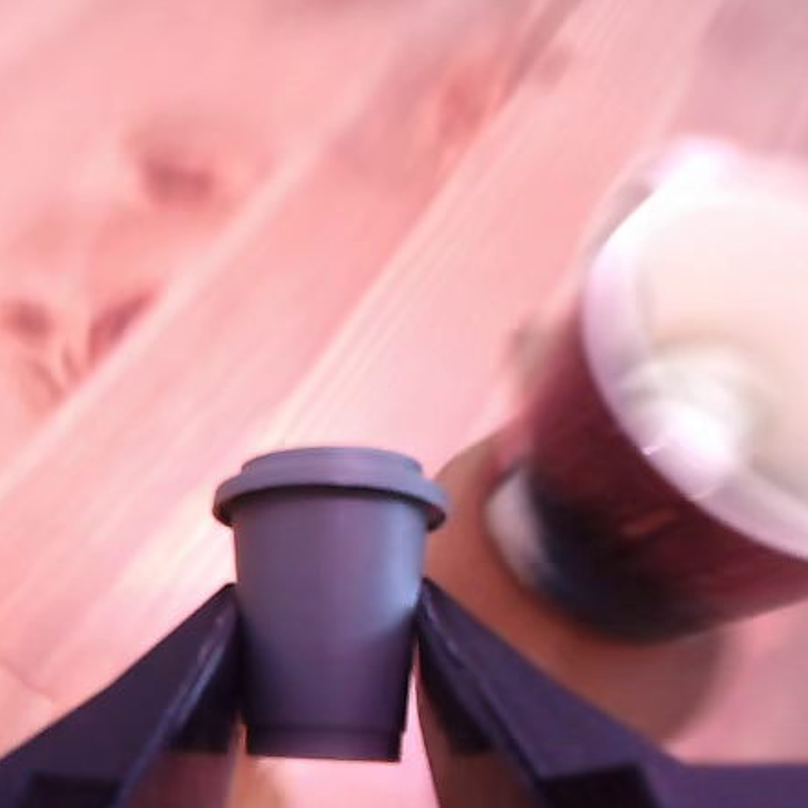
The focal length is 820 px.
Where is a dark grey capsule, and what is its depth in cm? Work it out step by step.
Pixel: (328, 602)
Opposite edges: (320, 757), (332, 446)
Apparent size = √((332 − 320)² + (757 − 446)²) = 311 px
Actual size ≈ 4.0 cm
Depth = focal length × actual size / apparent size = 820 × 4.0 / 311 = 10.5 cm
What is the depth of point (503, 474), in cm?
20.4
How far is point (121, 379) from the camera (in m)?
0.221
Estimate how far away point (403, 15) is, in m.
0.311
